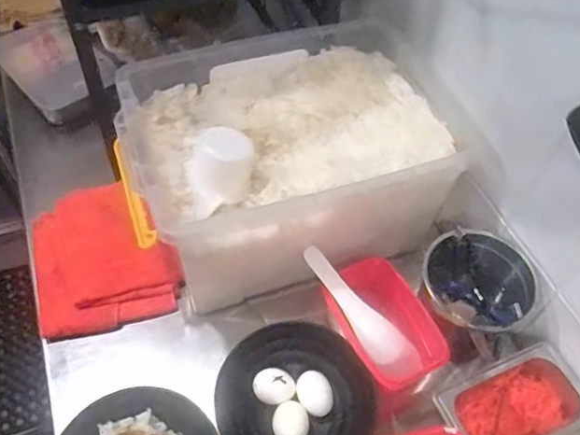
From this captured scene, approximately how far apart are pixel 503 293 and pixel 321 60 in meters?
0.404

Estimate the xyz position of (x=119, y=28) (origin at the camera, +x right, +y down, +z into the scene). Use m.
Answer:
(-0.294, -0.325, 0.947)

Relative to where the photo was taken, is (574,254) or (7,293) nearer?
(574,254)

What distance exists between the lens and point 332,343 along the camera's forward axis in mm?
681

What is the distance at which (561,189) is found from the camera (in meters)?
0.618

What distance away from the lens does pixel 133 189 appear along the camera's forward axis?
61.1 centimetres

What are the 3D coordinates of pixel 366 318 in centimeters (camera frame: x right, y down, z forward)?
(9.6, 12.7, 69.3)

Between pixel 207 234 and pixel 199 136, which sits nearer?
pixel 207 234

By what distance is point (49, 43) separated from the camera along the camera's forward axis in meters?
1.025

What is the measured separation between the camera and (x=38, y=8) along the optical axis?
109.6 cm

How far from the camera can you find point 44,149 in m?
0.956

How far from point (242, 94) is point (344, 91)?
0.146 m

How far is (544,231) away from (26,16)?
3.407ft

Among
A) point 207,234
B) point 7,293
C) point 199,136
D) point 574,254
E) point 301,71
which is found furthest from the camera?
point 7,293

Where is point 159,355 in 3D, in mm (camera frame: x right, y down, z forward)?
(-174, 184, 733)

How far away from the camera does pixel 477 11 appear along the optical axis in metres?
0.681

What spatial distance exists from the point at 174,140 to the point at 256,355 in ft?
0.964

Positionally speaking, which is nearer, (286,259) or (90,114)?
(286,259)

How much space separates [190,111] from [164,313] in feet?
0.919

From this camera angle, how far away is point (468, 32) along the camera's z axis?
2.294ft

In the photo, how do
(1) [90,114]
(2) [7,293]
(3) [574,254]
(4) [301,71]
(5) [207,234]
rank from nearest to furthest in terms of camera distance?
(5) [207,234] → (3) [574,254] → (4) [301,71] → (1) [90,114] → (2) [7,293]

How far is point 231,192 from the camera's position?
2.254 feet

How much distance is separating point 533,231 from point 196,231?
1.369ft
